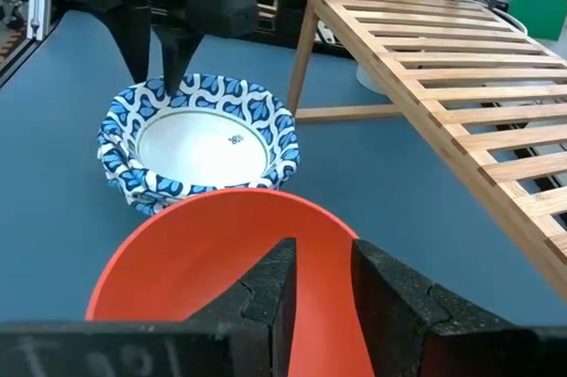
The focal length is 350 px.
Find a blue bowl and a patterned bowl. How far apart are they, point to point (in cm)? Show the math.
Blue bowl: at (229, 97), depth ≈ 38.6 cm
Patterned bowl: at (200, 140), depth ≈ 37.7 cm
Offset in the image plane ≈ 5.7 cm
Depth offset = 38.6 - 37.7 = 0.9 cm
Straight-line distance = √(offset in the image plane² + depth offset²) = √(5.7² + 0.9²) = 5.8 cm
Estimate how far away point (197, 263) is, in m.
0.24
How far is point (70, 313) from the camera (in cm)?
25.7
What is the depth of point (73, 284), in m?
0.27
